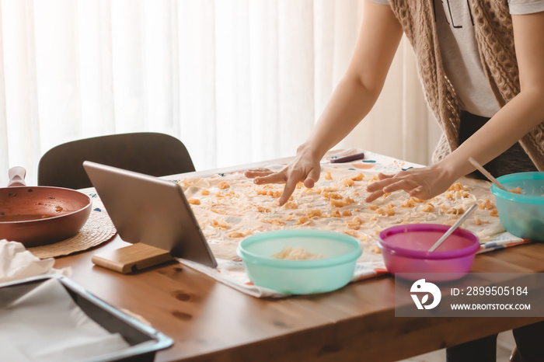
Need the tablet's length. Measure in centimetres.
30 cm
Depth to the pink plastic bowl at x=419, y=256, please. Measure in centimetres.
155 cm
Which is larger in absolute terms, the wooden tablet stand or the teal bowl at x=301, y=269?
the teal bowl
